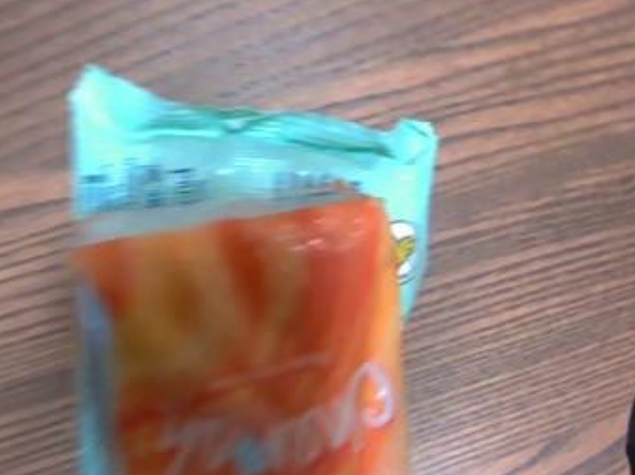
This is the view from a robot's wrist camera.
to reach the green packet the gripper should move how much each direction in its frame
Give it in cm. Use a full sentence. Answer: The move that takes the tool tip to the green packet, in its own frame, is 2.5cm left, 2.6cm up and 4.0cm forward.
